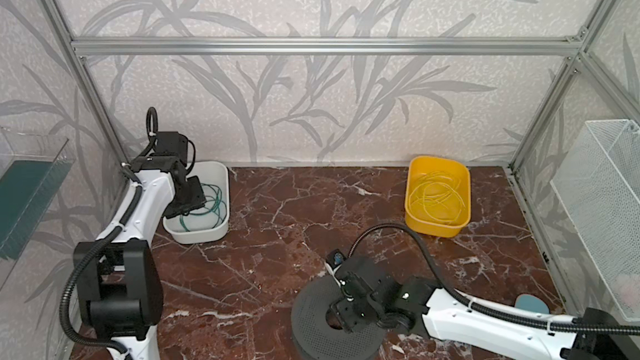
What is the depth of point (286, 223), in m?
1.105
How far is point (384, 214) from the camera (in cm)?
113.4
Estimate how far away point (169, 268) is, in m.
1.014
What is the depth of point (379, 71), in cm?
104.7
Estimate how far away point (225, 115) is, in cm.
114.9
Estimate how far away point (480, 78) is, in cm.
106.6
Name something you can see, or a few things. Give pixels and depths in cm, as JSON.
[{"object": "yellow plastic bin", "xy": [437, 199], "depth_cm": 113.4}, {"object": "yellow cable coil", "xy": [440, 196], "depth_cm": 113.5}]
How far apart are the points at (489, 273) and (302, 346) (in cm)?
50.5
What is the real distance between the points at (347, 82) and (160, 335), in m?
0.762
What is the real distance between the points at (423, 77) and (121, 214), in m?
0.817
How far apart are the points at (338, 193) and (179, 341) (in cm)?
56.9
